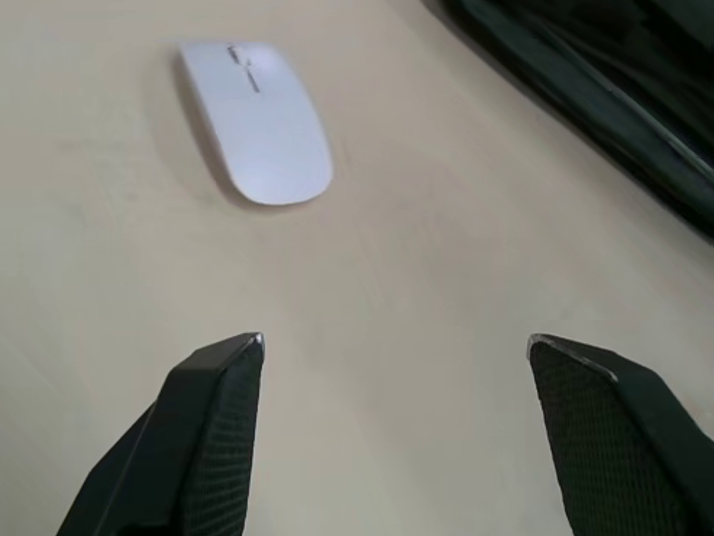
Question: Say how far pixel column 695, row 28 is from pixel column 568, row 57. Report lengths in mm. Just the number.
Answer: 79

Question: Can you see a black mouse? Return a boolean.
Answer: false

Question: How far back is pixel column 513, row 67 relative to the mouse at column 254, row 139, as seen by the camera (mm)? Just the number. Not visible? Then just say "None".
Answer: 123

